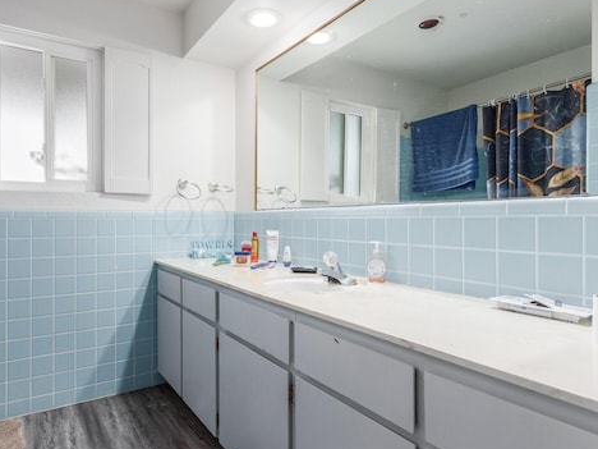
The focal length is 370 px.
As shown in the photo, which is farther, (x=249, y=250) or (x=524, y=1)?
(x=249, y=250)

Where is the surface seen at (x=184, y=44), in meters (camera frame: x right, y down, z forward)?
(-0.79, -1.24, 2.43)

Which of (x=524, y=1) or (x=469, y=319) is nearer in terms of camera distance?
(x=469, y=319)

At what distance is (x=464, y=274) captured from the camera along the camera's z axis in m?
1.40

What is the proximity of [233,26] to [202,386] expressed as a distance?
1.96m

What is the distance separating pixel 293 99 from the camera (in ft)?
7.32

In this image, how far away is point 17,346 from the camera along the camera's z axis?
1.91m

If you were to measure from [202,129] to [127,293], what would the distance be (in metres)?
1.22

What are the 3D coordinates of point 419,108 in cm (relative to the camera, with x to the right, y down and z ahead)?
(49, -48, 157)

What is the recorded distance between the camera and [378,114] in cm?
173

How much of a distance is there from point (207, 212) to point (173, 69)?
101cm

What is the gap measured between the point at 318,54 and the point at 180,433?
213 centimetres

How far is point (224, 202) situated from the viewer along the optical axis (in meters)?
2.64

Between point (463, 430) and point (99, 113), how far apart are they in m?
2.39

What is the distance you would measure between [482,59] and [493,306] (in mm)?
855

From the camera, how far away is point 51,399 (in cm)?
201

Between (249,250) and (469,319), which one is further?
(249,250)

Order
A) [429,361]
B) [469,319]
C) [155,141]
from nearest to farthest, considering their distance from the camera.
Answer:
[429,361]
[469,319]
[155,141]

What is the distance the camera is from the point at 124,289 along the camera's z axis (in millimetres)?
2235

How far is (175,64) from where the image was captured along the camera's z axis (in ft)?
7.96

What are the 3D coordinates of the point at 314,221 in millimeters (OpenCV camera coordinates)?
(79, -15, 2066)

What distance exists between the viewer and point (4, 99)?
1.92 meters

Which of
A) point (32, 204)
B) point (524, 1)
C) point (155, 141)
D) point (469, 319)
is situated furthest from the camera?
point (155, 141)
